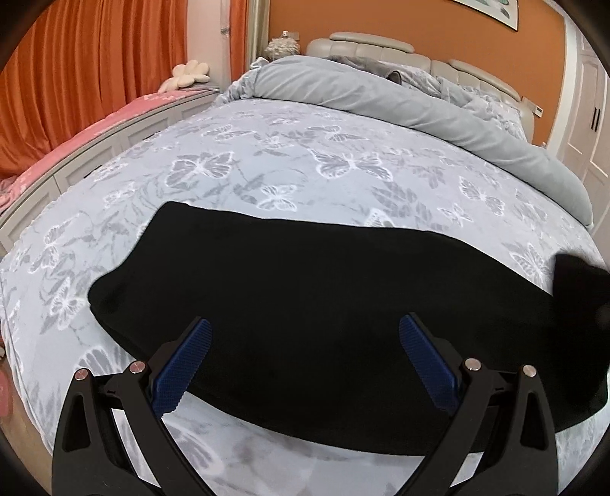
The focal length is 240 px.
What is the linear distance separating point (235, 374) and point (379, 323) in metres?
0.111

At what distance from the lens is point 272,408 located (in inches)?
4.90

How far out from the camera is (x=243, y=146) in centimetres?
44.5

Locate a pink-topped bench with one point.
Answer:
(76,141)

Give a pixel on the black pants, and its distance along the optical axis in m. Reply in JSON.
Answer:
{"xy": [305, 290], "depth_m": 0.186}

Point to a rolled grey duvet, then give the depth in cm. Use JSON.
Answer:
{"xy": [400, 99], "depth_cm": 68.9}

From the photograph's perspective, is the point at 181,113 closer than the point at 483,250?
No

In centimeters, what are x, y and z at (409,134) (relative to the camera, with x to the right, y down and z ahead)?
(34.5, -37.2, 64.7)

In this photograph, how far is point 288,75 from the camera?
2.585 feet

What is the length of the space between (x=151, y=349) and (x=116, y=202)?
29.6cm

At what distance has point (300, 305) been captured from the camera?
177mm

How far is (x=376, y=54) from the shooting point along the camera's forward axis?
118.0cm

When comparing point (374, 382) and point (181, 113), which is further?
point (181, 113)

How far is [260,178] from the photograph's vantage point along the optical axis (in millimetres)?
350

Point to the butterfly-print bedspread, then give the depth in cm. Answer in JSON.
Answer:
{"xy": [236, 168], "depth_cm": 37.2}

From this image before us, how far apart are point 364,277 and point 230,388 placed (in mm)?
140

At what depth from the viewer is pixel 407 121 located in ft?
2.282

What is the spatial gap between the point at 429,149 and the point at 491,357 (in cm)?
58.7

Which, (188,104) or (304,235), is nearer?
(304,235)

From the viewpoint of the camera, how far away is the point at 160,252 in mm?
201

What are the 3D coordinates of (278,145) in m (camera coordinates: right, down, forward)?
(-0.052, -0.210, 0.451)
